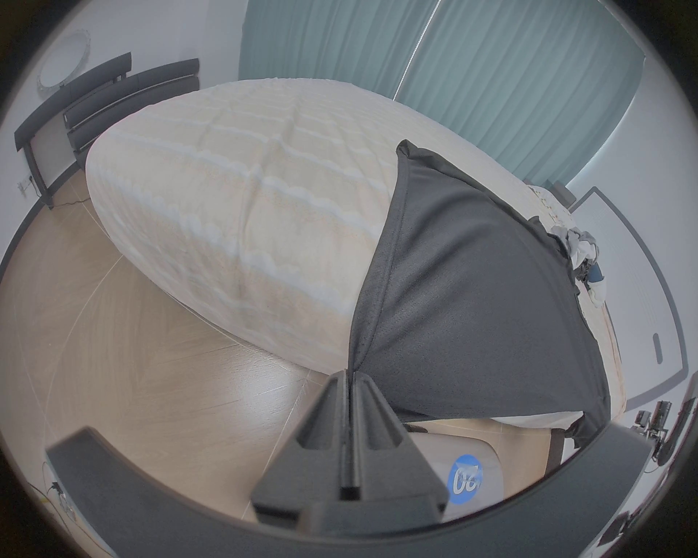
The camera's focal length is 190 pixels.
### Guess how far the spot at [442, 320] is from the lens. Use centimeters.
13.5 cm

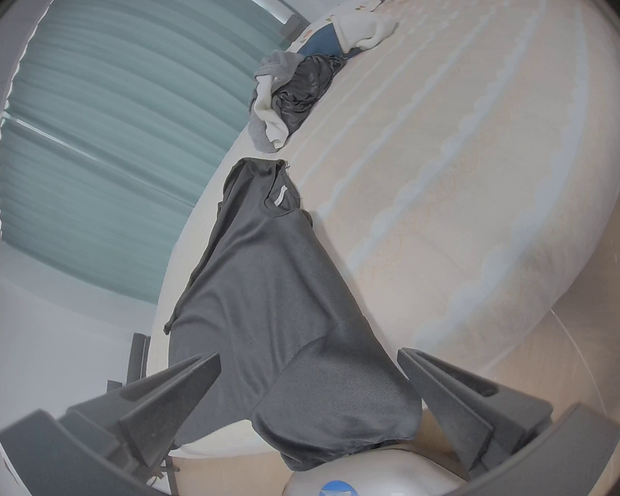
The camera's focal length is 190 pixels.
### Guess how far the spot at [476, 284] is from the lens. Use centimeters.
8.6 cm

